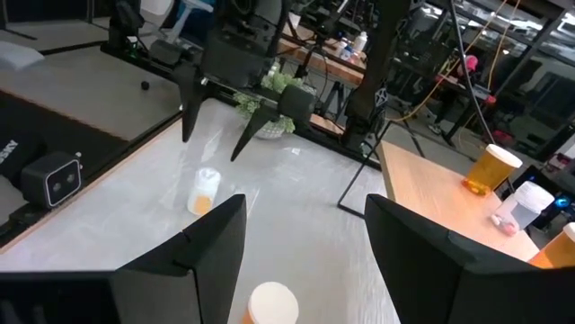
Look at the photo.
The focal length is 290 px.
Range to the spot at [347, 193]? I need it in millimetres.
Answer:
Around 574 millimetres
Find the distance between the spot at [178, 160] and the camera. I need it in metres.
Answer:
Around 0.468 metres
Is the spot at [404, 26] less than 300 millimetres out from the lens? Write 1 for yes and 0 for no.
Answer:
0
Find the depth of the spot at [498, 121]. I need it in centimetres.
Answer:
Around 424.9 centimetres
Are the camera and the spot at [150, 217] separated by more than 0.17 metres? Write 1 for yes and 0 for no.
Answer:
1
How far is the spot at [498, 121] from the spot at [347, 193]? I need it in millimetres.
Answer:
Around 4796 millimetres
